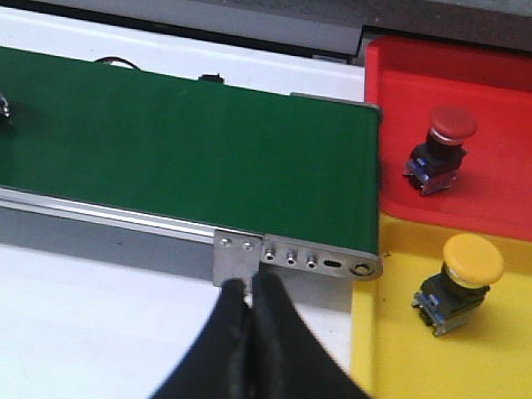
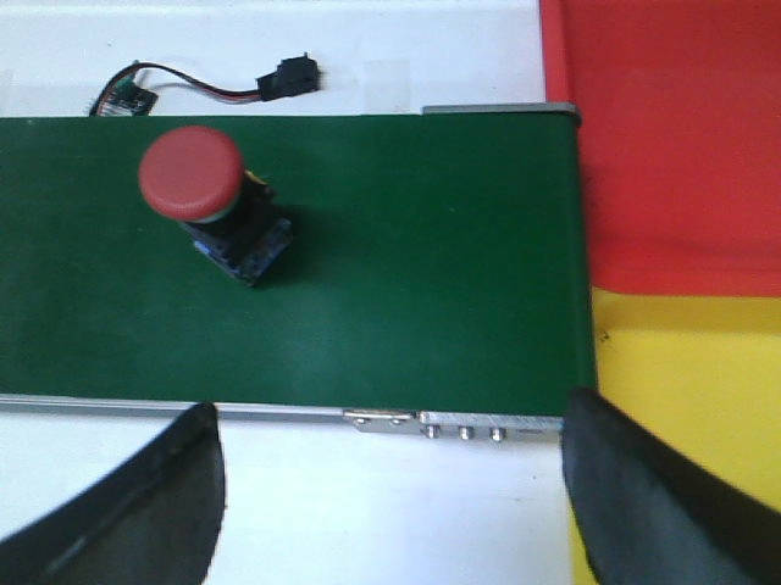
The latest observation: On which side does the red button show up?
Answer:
Left.
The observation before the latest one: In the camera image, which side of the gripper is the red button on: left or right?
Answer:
Right.
